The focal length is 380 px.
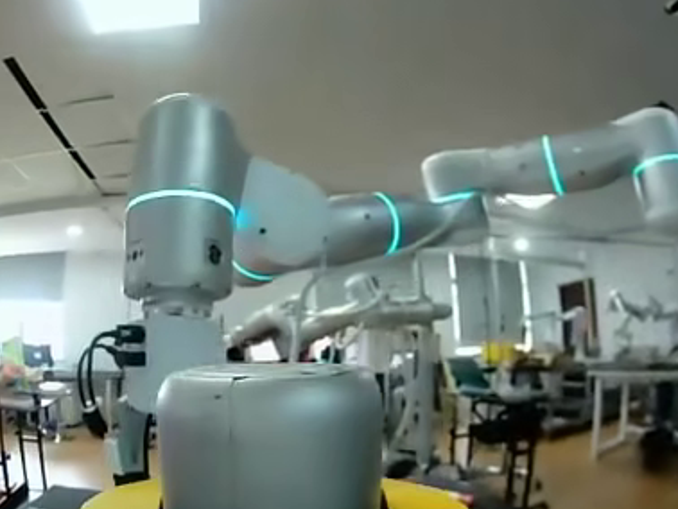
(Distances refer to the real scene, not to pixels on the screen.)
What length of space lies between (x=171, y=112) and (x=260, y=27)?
1894 mm

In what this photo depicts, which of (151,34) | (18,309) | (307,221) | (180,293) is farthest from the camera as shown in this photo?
(18,309)

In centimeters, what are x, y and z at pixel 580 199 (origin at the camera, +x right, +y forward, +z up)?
(300.4, 402.0, 79.9)

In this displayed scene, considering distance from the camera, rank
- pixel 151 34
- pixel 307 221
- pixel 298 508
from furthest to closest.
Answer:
pixel 151 34 → pixel 307 221 → pixel 298 508

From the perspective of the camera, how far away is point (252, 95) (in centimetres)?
238.9

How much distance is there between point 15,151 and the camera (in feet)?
7.243

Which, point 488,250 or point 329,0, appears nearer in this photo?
point 329,0

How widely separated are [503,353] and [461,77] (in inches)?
125.19

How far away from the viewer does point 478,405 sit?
2541 mm

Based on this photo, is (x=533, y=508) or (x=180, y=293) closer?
(x=180, y=293)

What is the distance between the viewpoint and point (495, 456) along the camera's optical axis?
257.1 cm

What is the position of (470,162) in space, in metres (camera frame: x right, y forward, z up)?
(0.226, 0.612, 0.162)

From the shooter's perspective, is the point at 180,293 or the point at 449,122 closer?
the point at 180,293

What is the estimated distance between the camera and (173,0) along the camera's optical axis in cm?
141.9

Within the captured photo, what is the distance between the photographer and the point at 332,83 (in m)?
2.355

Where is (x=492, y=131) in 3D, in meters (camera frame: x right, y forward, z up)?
(1.284, 2.878, 1.050)

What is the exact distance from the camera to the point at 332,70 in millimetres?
2224

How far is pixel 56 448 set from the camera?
2.592m

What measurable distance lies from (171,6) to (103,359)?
4054 mm

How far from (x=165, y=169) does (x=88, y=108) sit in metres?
2.578

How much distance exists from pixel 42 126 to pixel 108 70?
0.828m

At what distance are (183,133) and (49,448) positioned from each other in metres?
3.991

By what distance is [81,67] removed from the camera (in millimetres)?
1701
